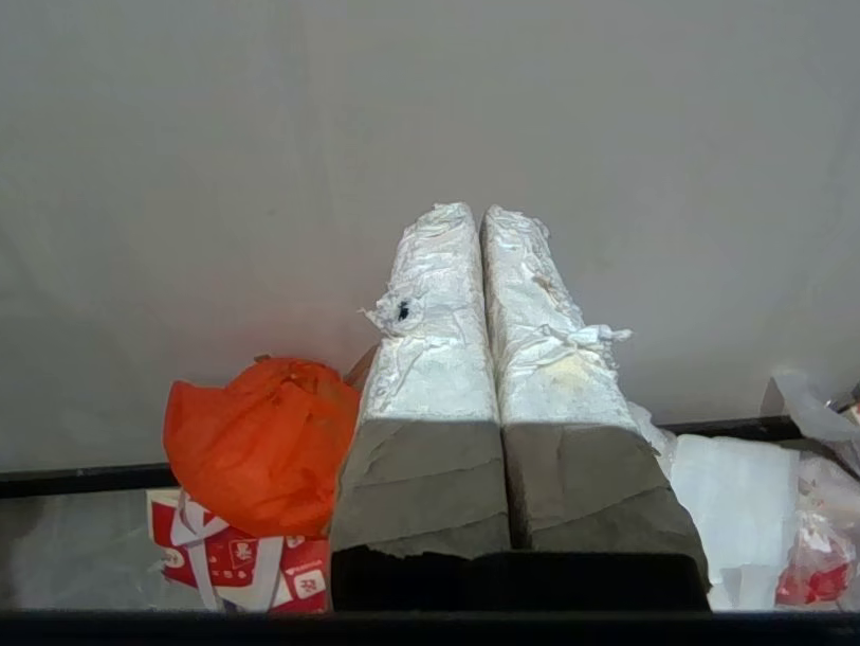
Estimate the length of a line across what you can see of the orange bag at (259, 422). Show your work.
True size ~ 18.6 cm
Endpoints: (237, 527), (273, 358)
Apparent size = sqrt((273 - 237)**2 + (527 - 358)**2) = 173 px
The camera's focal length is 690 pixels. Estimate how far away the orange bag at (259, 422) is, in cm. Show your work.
Distance from the camera = focal length * true size / apparent size = 690 * 18.6 / 173 = 74.2 cm
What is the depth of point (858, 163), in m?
0.682
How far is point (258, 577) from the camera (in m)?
0.711
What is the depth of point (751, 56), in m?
0.602
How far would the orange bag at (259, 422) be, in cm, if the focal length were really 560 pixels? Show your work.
Distance from the camera = focal length * true size / apparent size = 560 * 18.6 / 173 = 60.2 cm
